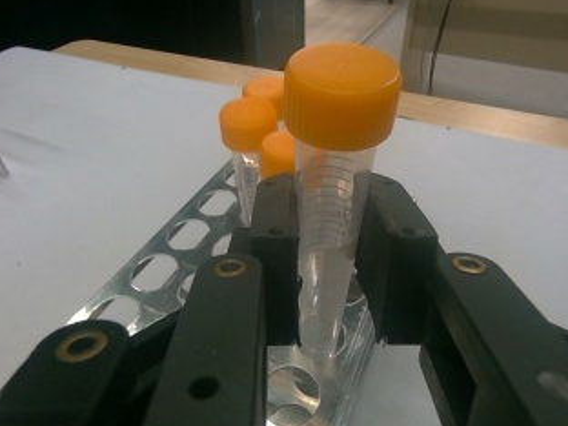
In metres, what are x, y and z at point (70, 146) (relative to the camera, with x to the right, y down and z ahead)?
(-0.199, -0.062, 0.374)

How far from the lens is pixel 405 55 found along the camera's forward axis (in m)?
1.477

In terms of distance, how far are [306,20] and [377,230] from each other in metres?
3.039

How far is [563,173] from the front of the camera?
1.027 ft

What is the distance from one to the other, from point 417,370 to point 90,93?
444 millimetres

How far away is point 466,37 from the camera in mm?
1318

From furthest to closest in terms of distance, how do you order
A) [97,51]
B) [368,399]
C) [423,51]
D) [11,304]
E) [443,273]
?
[423,51] → [97,51] → [11,304] → [368,399] → [443,273]

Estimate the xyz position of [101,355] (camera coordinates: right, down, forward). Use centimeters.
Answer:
(-2.6, 2.0, 5.6)

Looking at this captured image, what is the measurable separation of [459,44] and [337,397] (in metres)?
1.513

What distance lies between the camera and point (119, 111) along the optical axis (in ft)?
1.380

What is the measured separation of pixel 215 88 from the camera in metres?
0.455

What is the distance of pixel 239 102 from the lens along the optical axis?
0.147 m

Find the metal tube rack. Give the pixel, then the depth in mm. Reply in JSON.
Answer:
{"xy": [177, 257], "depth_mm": 167}

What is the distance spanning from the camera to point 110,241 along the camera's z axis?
0.281m

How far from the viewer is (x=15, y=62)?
53.3cm

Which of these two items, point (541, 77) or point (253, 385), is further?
point (541, 77)

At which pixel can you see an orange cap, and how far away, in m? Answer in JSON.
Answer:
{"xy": [341, 93], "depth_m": 0.057}

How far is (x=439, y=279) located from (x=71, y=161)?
363 mm
